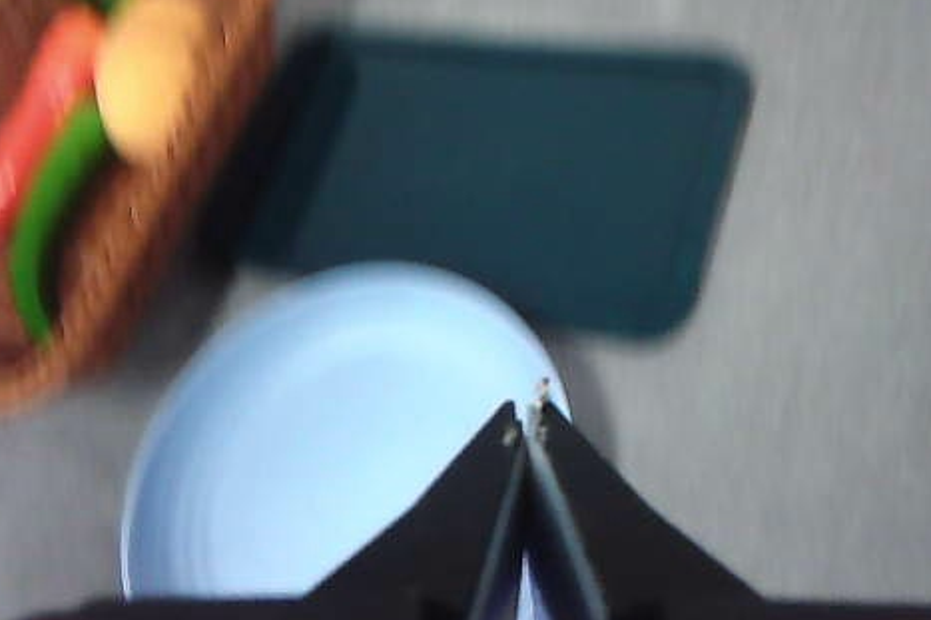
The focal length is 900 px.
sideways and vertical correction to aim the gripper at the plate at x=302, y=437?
103 millimetres to the left, 158 millimetres down
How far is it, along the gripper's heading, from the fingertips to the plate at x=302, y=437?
242 millimetres
